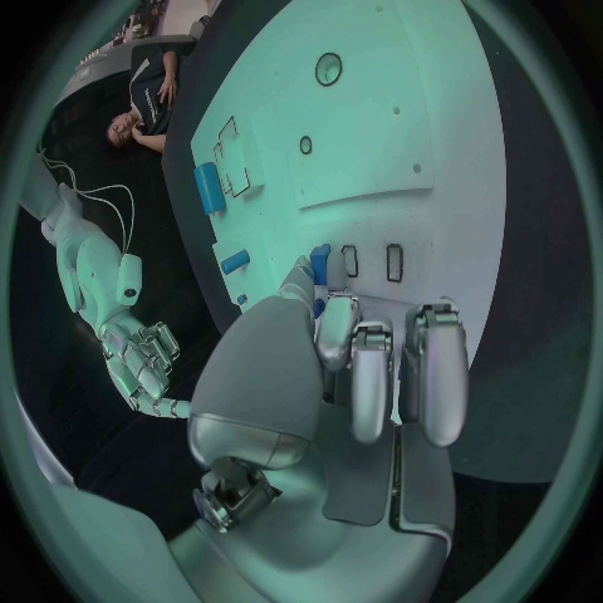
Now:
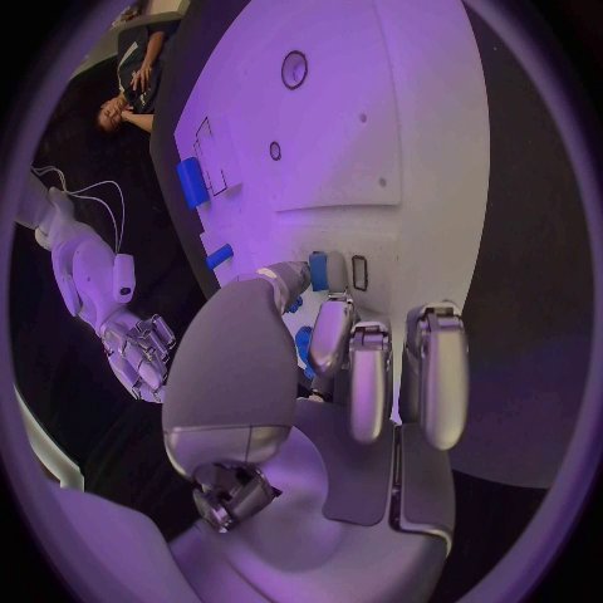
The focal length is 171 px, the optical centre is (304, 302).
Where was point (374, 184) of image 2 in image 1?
[409, 170]
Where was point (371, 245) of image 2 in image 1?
[406, 232]
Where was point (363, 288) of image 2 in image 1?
[398, 279]
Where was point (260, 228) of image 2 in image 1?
[282, 229]
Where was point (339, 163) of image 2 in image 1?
[374, 153]
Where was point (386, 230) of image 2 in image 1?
[419, 217]
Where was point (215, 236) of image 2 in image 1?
[230, 243]
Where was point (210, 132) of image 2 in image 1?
[235, 131]
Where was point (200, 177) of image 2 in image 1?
[217, 182]
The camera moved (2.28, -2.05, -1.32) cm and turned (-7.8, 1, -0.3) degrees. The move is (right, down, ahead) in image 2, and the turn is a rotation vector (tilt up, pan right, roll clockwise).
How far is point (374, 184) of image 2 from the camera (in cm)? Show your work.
Same point in image 1: (409, 170)
Lens distortion: too large to triangulate
Depth ~ 8.8 cm
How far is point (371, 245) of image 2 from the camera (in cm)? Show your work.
Same point in image 1: (406, 232)
Lens distortion: too large to triangulate
Depth ~ 11.1 cm
